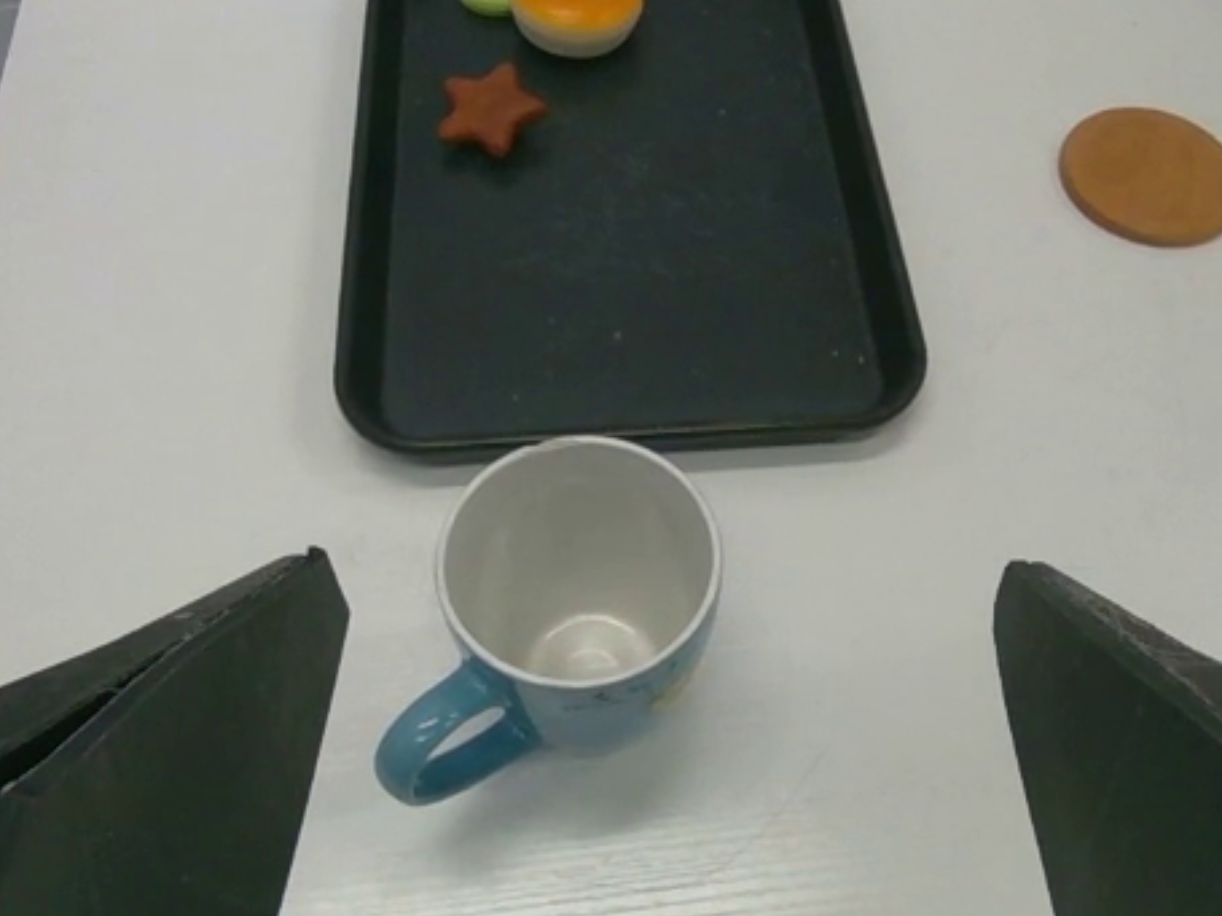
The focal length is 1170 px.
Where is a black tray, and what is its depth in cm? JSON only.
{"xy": [632, 283], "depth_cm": 52.2}
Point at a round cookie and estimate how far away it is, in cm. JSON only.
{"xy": [1156, 184], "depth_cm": 56.6}
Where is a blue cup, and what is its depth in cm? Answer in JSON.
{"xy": [578, 538], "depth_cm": 38.9}
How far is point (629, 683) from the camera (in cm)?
32.4
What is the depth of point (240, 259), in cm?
52.0
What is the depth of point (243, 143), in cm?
55.7
